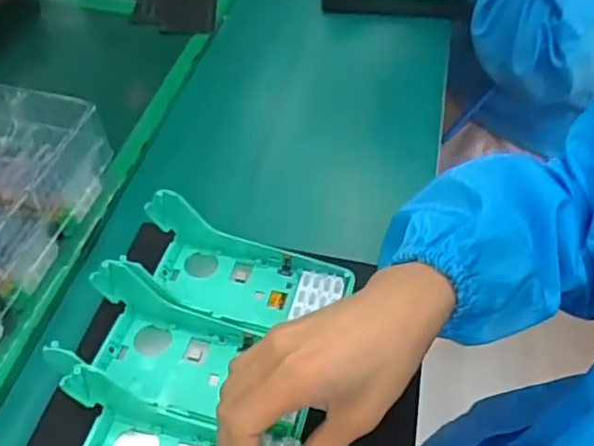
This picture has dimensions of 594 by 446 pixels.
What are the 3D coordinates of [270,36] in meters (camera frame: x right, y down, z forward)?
(-0.036, -0.251, 0.817)

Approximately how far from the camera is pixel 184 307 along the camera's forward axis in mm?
424

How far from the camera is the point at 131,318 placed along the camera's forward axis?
434 mm

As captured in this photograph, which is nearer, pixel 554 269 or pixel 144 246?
pixel 554 269

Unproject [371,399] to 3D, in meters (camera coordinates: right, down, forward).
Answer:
(0.040, 0.096, 0.318)

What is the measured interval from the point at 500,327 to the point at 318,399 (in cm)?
14.1

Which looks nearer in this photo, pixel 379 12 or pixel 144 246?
pixel 144 246

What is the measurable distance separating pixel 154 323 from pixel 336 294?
5.55 inches

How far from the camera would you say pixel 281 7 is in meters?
0.830

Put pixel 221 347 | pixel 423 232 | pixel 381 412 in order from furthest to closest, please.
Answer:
1. pixel 221 347
2. pixel 423 232
3. pixel 381 412

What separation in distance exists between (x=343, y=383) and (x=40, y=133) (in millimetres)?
353

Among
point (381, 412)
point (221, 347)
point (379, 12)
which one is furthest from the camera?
point (379, 12)

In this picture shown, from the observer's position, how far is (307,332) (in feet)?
1.041

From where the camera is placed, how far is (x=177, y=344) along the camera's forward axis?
43.0 cm

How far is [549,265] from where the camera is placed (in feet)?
1.262

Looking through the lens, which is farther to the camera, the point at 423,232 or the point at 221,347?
the point at 221,347

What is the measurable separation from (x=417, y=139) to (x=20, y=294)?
74.1cm

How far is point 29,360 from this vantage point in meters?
0.421

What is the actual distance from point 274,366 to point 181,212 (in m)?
0.207

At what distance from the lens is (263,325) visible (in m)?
0.438

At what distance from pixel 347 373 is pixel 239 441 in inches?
2.62

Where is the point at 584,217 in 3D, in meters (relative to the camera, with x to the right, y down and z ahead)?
(0.185, -0.003, 0.390)

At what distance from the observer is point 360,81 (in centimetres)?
87.9
